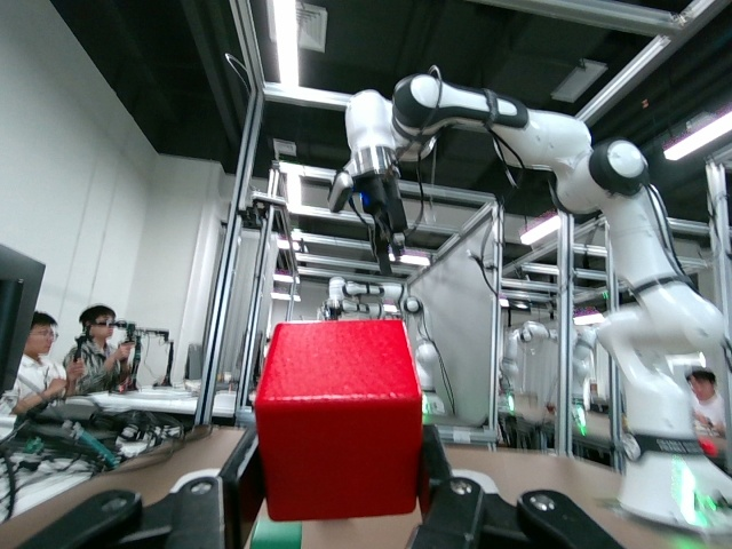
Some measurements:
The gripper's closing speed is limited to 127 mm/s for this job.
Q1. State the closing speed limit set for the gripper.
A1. The gripper's closing speed limit is 127 mm/s.

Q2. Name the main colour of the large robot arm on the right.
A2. White with black parts

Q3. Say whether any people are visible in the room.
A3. Yes, there are people

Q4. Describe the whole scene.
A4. A gripper holds a red block above a brown tabletop in a robotics lab. A white robot arm stands on the right, with more arms and metal frames behind it. A few people are seated at the sides of the room under bright strip lights.

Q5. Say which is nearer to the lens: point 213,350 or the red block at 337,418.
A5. the red block at 337,418

